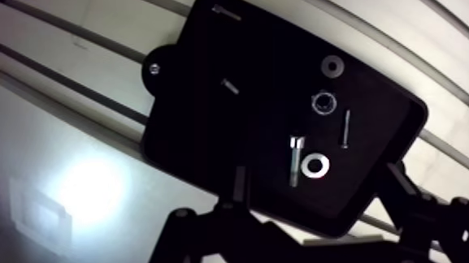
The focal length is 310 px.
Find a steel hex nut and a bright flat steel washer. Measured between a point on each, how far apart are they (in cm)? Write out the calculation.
Steel hex nut: at (323, 103), depth ≈ 23.6 cm
Bright flat steel washer: at (314, 165), depth ≈ 25.9 cm
Offset in the image plane ≈ 5.0 cm
Depth offset = 25.9 − 23.6 = 2.3 cm
Distance = √(offset in the image plane² + depth offset²) = √(5.0² + 2.3²) = 5.5 cm
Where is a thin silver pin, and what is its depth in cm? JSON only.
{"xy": [346, 131], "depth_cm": 24.5}
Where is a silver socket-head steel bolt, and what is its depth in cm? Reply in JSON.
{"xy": [296, 157], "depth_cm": 25.0}
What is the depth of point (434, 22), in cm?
21.1
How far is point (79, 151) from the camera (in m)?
0.259
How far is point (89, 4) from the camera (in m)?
0.217
